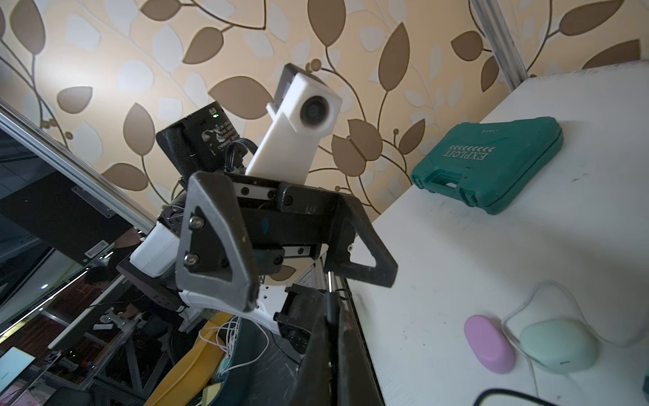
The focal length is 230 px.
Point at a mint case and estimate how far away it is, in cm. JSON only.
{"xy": [558, 346], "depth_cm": 23.8}
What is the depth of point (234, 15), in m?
0.52
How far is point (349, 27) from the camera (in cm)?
56.4
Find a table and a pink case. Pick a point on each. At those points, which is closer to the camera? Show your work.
Table: at (491, 246), depth ≈ 37.4 cm
Pink case: at (489, 347), depth ≈ 27.3 cm
Comparison: 27.3 < 37.4
Closer: pink case
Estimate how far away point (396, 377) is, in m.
0.34
